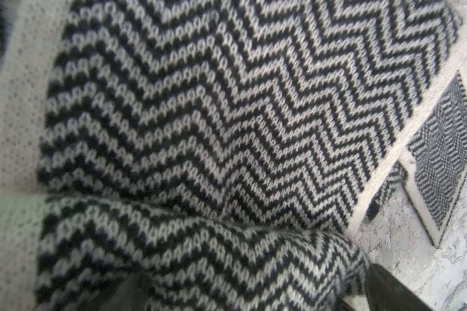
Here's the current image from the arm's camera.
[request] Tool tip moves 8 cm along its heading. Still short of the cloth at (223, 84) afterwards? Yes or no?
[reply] No.
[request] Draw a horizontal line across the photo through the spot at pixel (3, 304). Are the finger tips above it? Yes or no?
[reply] Yes.
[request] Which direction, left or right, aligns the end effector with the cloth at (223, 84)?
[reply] Left.
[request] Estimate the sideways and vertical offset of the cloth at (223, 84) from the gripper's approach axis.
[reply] Left by 1.4 cm, then up by 6.3 cm.
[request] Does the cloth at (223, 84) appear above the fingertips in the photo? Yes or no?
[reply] Yes.
